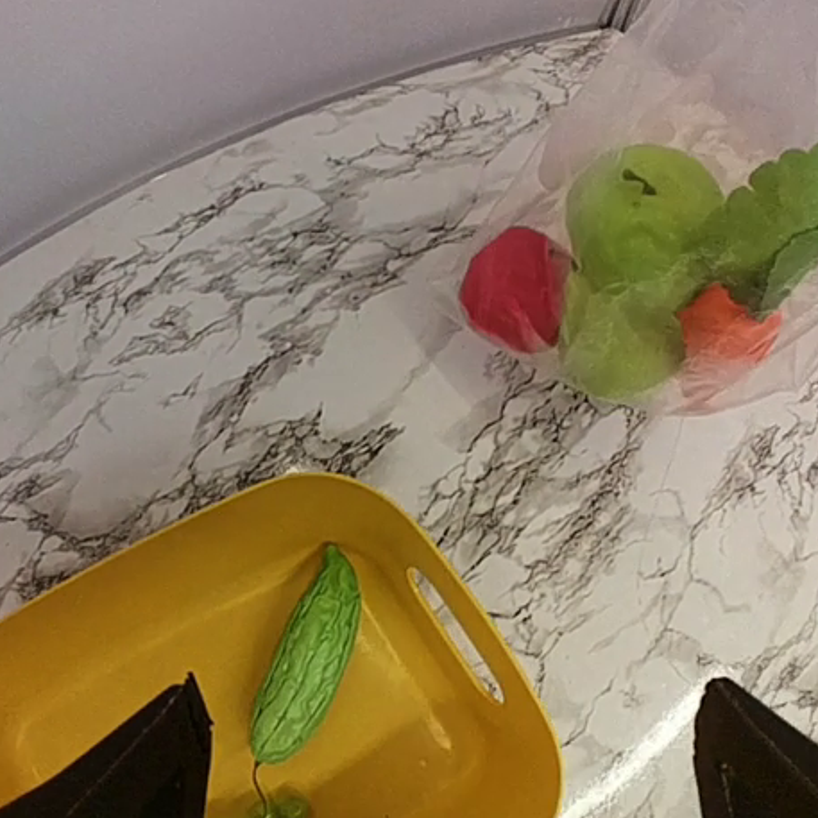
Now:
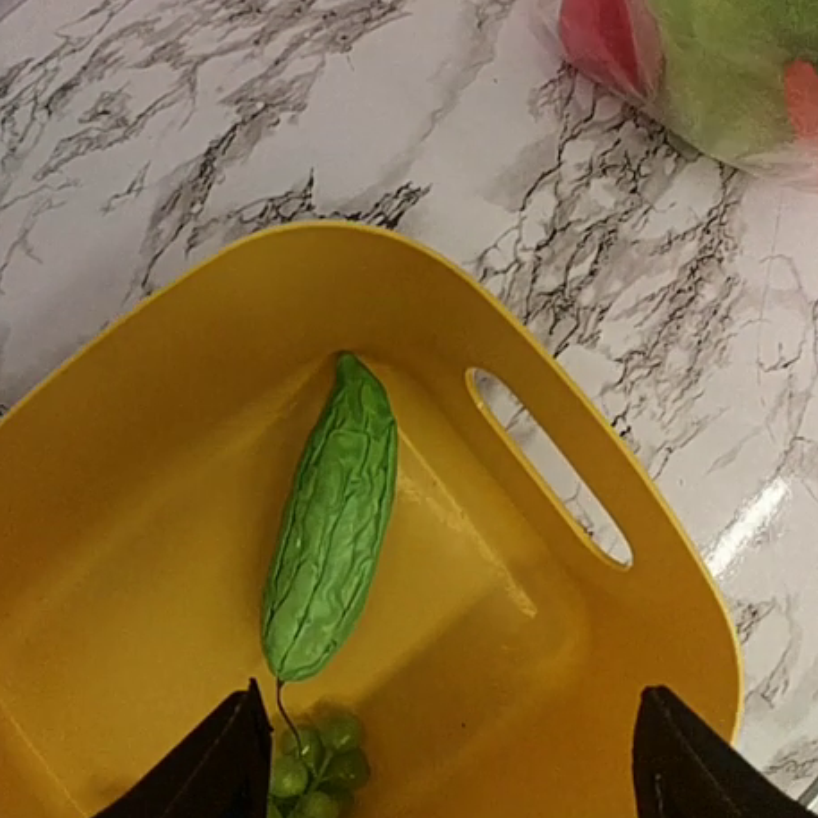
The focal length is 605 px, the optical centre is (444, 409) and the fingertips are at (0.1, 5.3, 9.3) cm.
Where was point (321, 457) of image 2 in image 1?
[308, 612]
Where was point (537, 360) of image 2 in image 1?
[448, 574]
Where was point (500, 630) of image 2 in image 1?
[420, 749]
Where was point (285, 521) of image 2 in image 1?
[277, 651]
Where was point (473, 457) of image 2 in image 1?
[412, 627]
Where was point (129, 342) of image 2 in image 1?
[181, 533]
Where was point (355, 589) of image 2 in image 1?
[320, 703]
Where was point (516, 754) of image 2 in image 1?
out of view
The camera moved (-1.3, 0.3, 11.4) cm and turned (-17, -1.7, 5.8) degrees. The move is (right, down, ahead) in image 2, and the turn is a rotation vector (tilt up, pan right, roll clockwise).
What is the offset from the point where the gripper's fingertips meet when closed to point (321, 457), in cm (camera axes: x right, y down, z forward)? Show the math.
Same point in image 1: (308, 612)
Lens distortion: too large to triangulate
Depth by eye ≈ 21.9 cm
Right of the camera = (x − centre x) × depth ÷ focal length = (321 − 444) × 21.9 ÷ 605 = -4.5 cm
Down from the camera = (y − centre y) × depth ÷ focal length = (457 − 409) × 21.9 ÷ 605 = 1.7 cm
From the fingertips = (right, down, depth) − fingertips = (-4.5, 1.7, 21.9) − (0.1, 5.3, 9.3) = (-4.6, -3.6, 12.6) cm
Would the fingertips close on that exact spot? no
